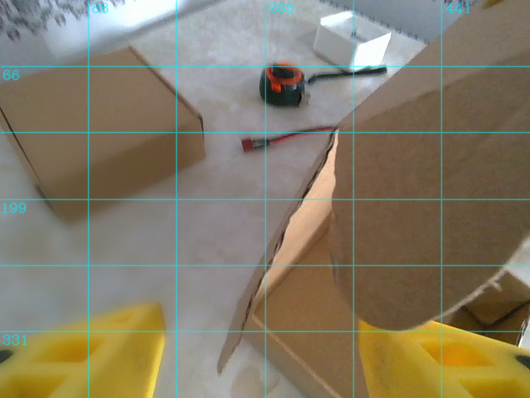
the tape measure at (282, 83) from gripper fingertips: 0.34 m.
